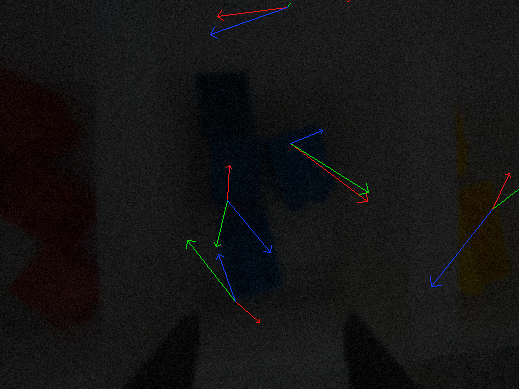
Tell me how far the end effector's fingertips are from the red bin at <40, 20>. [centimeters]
About 14.8 cm
